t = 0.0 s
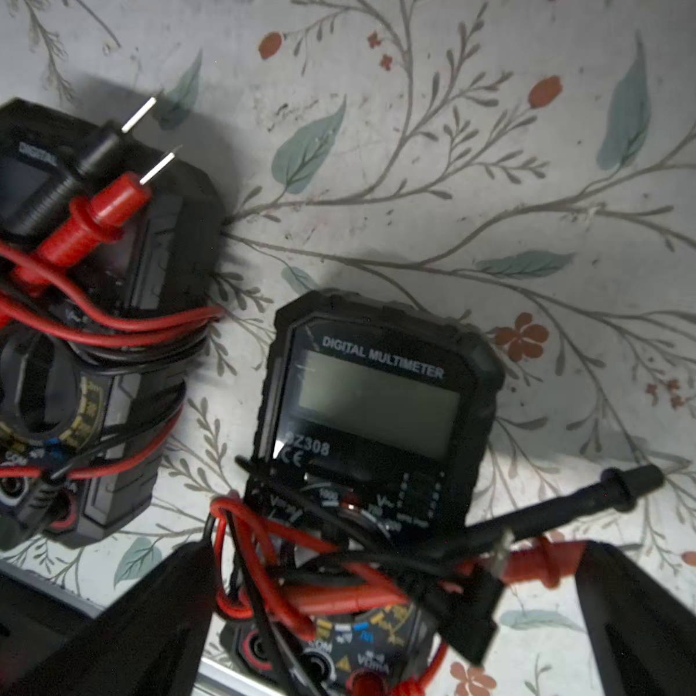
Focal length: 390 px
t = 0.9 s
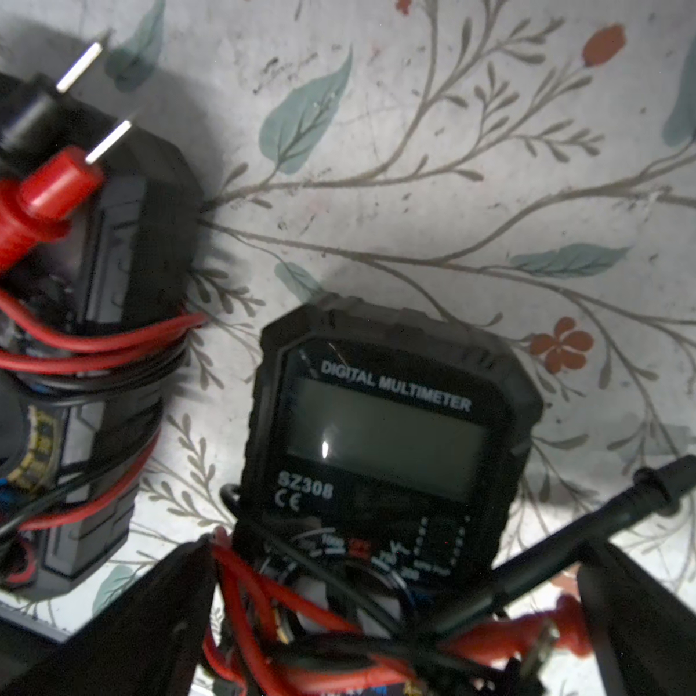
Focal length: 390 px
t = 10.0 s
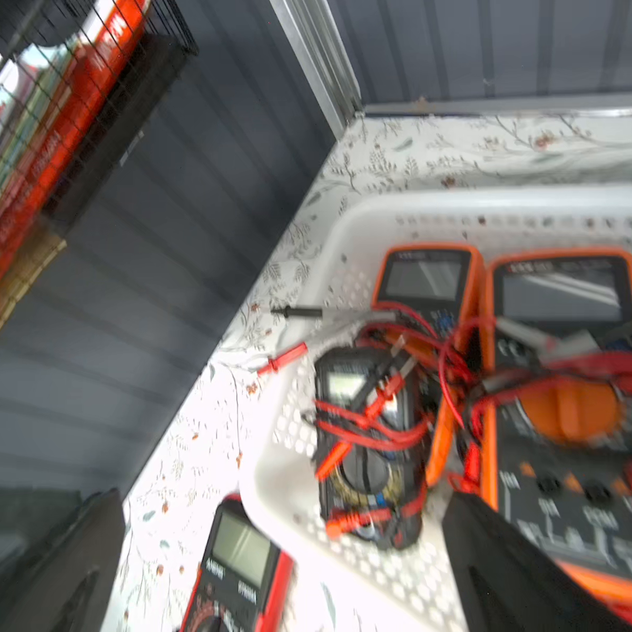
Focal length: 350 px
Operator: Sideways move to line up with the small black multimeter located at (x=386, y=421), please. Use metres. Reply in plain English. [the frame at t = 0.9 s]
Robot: 0.004 meters left to line up with the small black multimeter located at (x=386, y=421).
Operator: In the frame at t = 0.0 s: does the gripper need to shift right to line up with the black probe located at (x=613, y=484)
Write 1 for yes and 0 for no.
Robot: 1
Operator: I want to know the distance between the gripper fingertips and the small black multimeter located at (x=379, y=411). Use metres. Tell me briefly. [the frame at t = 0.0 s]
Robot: approx 0.036 meters
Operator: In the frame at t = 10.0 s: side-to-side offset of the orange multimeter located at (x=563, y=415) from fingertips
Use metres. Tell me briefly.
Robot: My estimate is 0.153 meters right.
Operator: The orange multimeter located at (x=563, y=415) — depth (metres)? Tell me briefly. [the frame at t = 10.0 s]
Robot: I'd estimate 0.197 meters.
